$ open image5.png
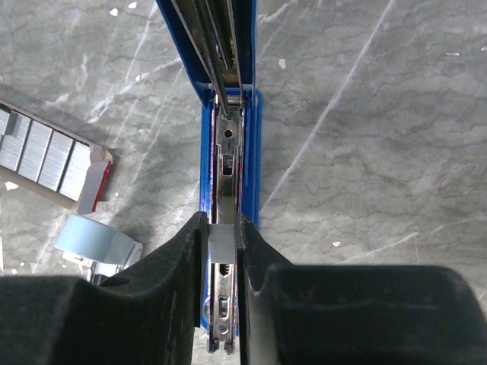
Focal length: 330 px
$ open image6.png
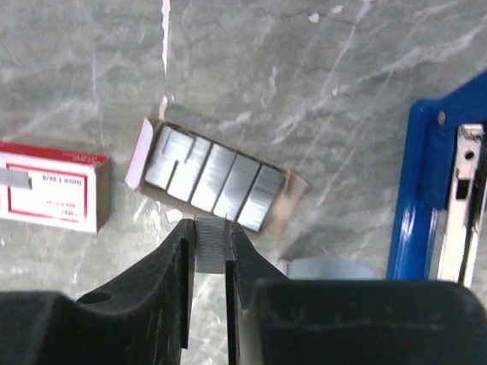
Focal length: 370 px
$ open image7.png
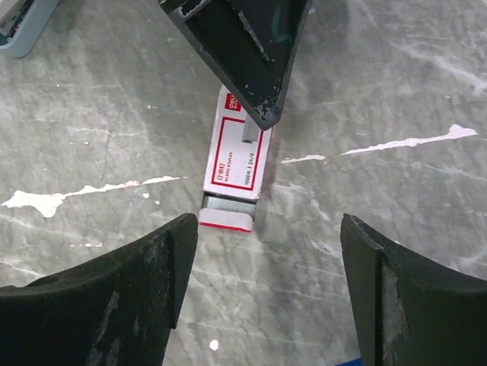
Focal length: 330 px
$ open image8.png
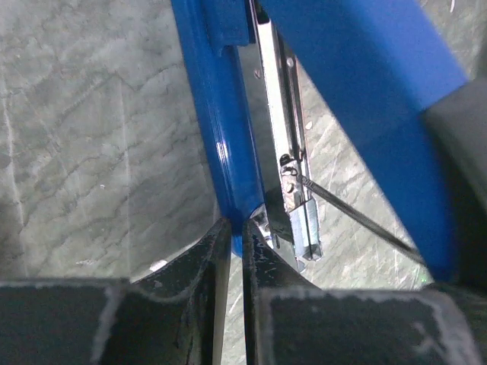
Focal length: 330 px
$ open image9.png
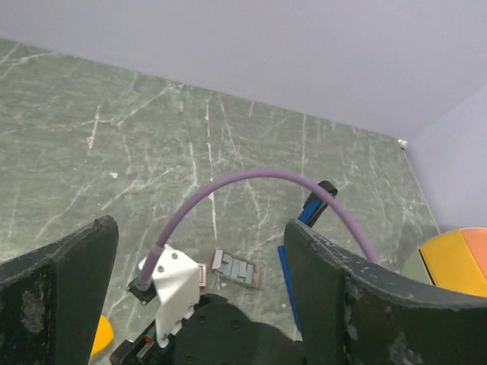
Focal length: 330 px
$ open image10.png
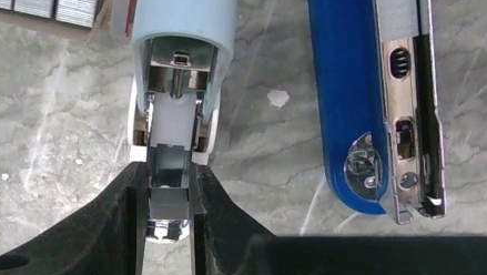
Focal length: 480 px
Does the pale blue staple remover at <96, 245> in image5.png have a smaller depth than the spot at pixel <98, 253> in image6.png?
Yes

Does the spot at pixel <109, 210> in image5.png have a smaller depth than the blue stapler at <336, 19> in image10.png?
No

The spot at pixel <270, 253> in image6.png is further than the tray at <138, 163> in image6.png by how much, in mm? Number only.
32

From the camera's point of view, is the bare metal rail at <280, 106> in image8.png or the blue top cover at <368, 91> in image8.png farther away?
bare metal rail

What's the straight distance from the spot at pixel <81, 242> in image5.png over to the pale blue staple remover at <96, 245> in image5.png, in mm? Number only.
6

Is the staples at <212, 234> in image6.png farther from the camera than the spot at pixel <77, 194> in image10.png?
No

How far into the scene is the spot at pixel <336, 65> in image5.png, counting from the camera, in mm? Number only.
175

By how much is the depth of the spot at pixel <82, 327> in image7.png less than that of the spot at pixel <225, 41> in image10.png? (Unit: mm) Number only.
28

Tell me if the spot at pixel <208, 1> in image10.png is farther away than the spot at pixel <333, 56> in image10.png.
No

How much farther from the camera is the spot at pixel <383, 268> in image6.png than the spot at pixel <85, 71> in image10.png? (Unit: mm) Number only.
48

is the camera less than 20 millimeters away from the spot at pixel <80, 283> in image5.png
No

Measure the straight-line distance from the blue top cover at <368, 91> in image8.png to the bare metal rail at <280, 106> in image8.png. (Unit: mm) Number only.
53

